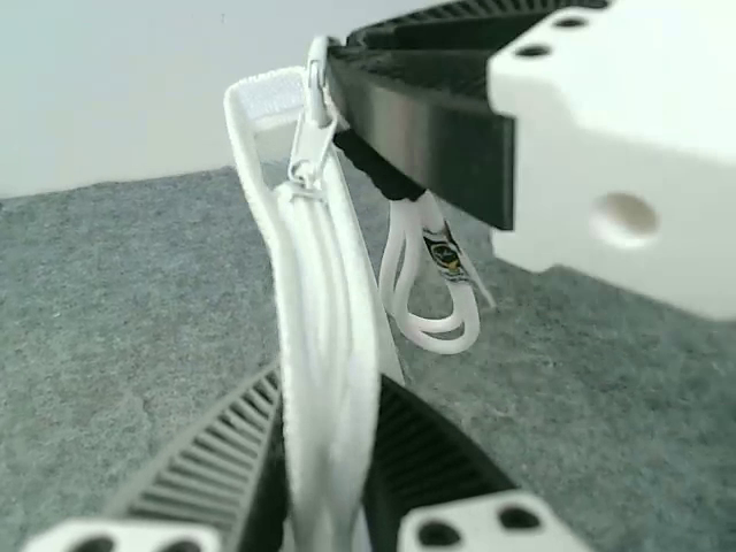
(1) need distance point (430, 496) to point (510, 337)
(in cm) A rough figure will do.
Solution: 26
(2) What's the distance from my viewpoint to point (430, 496)? (in cm) A rough figure will do.
Solution: 8
(3) Which one is deeper in the image, point (510, 337) or point (306, 421)?
Solution: point (510, 337)
(4) Tell me how far into the scene point (490, 484) sits, measured from the camera. (in cm) A rough figure will do.
Solution: 8
(5) How far off is point (521, 289) from whoever took this picture? (in cm) A rough figure will do.
Solution: 35
(6) Report the depth value at point (312, 30). (in cm) A rough figure will do.
Solution: 42
